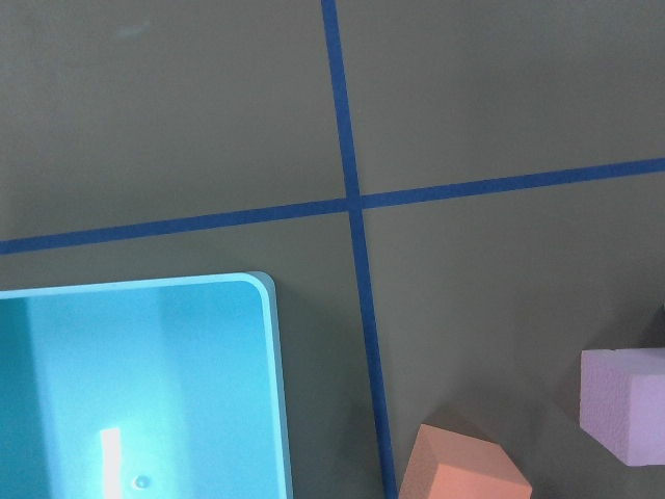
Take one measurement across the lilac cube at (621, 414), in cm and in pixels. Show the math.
Actual size ≈ 8.0 cm
Opposite edges: (621, 349), (621, 462)
Apparent size = 462 − 349 = 113 px
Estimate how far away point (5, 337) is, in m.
0.356
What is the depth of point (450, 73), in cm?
34.7
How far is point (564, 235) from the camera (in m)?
0.356
